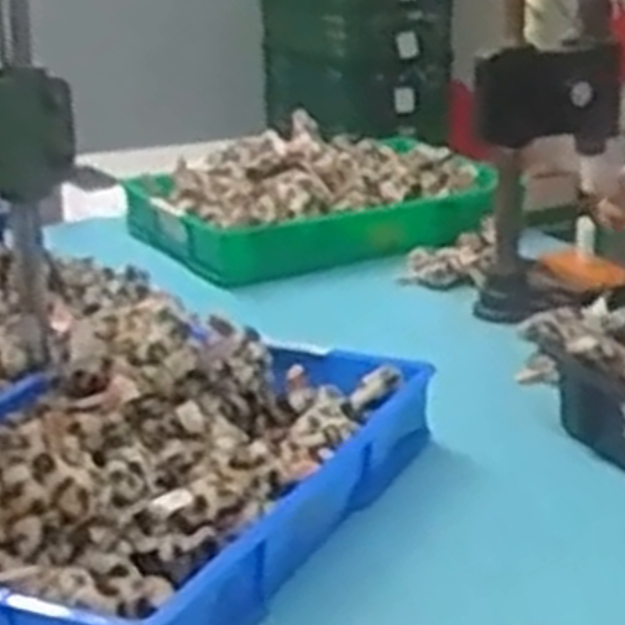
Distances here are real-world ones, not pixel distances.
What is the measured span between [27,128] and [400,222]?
0.759 meters

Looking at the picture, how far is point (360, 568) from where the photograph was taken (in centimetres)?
117.0

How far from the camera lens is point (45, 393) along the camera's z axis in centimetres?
134.5

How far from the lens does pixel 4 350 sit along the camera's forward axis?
148.3 cm

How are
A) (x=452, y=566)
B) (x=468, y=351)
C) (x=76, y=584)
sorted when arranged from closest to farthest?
(x=76, y=584) < (x=452, y=566) < (x=468, y=351)

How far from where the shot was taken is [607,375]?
1.319 meters

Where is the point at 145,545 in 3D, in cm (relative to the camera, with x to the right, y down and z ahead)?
(-13.1, 18.4, 106.6)

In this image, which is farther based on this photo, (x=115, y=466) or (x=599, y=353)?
(x=599, y=353)

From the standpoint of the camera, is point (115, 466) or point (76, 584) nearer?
point (76, 584)

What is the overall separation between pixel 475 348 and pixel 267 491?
58.9cm

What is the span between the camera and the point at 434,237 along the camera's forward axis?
2037 mm

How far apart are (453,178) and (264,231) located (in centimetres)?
40.5

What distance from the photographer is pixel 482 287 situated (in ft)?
6.093

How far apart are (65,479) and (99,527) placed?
0.234ft

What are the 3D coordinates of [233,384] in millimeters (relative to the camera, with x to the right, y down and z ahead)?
(-81, 74, 1386)

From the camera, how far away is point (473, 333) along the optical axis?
68.58 inches

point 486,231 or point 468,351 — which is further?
point 486,231

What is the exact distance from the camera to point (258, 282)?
6.478ft

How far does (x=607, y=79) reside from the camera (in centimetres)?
168.6

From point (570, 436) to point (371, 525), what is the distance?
0.258 metres

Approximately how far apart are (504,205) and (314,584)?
1.026 metres

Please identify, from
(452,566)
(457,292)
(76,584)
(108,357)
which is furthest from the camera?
(457,292)

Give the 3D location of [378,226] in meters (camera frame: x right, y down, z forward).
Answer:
(0.101, -0.131, 2.032)
